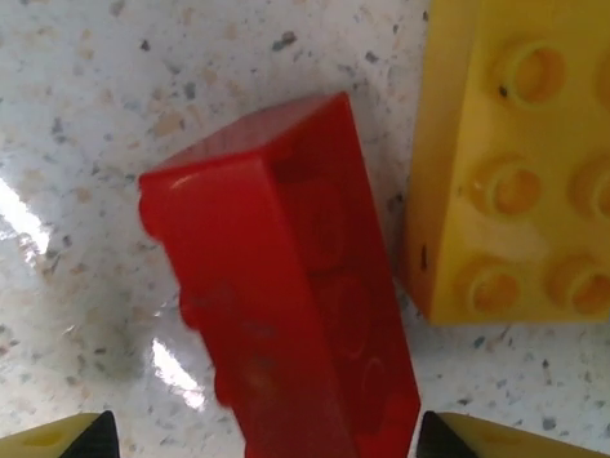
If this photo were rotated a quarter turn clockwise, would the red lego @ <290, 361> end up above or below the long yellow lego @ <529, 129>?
above
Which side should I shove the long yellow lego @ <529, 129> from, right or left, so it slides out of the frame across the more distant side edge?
right
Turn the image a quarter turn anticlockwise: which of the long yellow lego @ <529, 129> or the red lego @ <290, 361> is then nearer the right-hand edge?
the red lego
